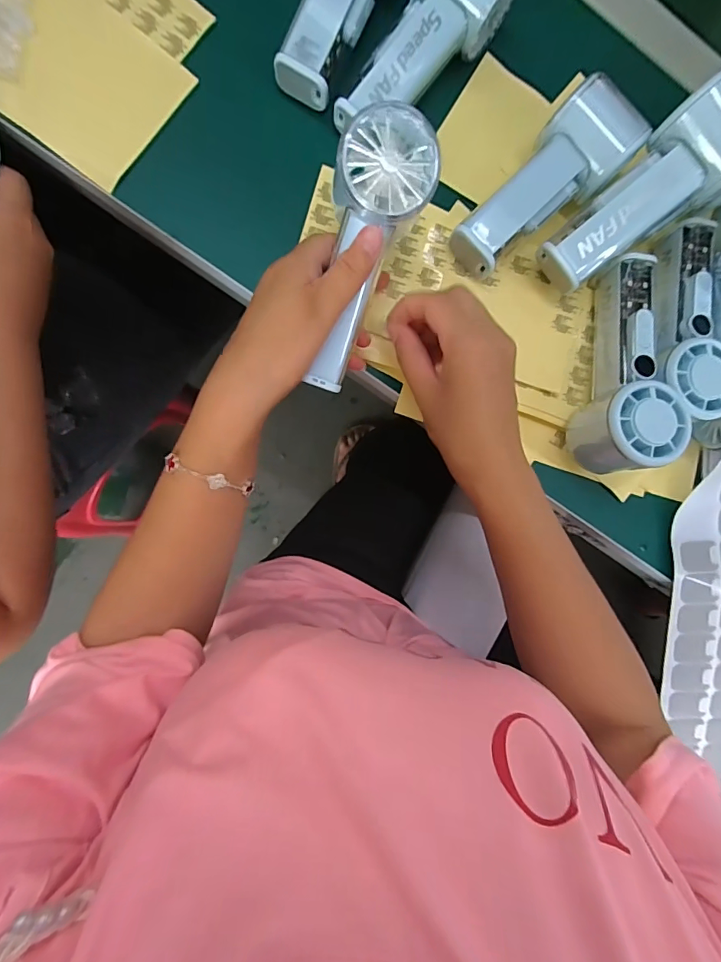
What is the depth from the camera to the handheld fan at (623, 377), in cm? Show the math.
Opposite edges: (617, 260), (664, 466)
Physical size parallel to the image plane ~ 15.6 cm
Size in the image = sqrt((664 - 617)**2 + (466 - 260)**2) = 211 px
Focal length ~ 440 px
Depth = focal length * physical size / size in the image = 440 * 15.6 / 211 = 32.5 cm
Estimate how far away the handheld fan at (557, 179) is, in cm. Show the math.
Opposite edges: (626, 98), (470, 275)
Physical size parallel to the image plane ~ 16.9 cm
Size in the image = sqrt((626 - 470)**2 + (275 - 98)**2) = 236 px
Depth = focal length * physical size / size in the image = 440 * 16.9 / 236 = 31.5 cm
